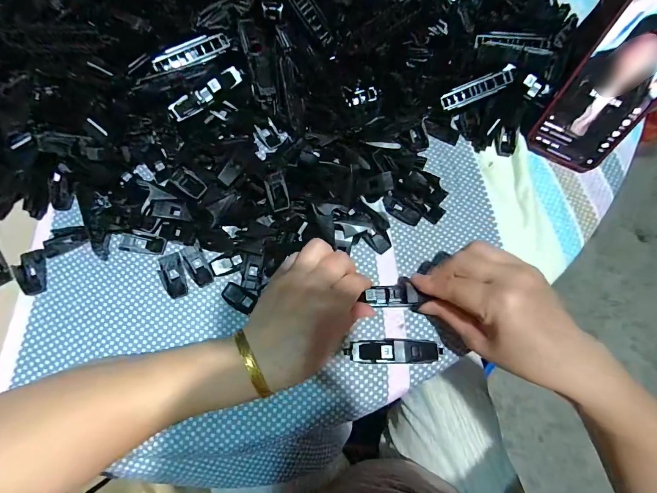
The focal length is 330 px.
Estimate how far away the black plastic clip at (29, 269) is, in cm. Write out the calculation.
Opposite edges: (32, 250), (32, 296)
Actual size ≈ 4.0 cm
Size in the image = 296 - 250 = 46 px
Distance from the camera = focal length * actual size / size in the image = 330 * 4.0 / 46 = 28.7 cm
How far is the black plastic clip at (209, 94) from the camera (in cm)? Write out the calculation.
Opposite edges: (172, 116), (241, 73)
Actual size ≈ 7.8 cm
Size in the image = sqrt((241 - 172)^2 + (116 - 73)^2) = 81 px
Distance from the camera = focal length * actual size / size in the image = 330 * 7.8 / 81 = 31.8 cm
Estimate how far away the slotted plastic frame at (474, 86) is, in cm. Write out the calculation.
Opposite edges: (441, 105), (514, 73)
Actual size ≈ 8.1 cm
Size in the image = sqrt((514 - 441)^2 + (105 - 73)^2) = 80 px
Distance from the camera = focal length * actual size / size in the image = 330 * 8.1 / 80 = 33.4 cm
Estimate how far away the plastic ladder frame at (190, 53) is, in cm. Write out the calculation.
Opposite edges: (152, 67), (228, 39)
Actual size ≈ 7.7 cm
Size in the image = sqrt((228 - 152)^2 + (67 - 39)^2) = 81 px
Distance from the camera = focal length * actual size / size in the image = 330 * 7.7 / 81 = 31.4 cm
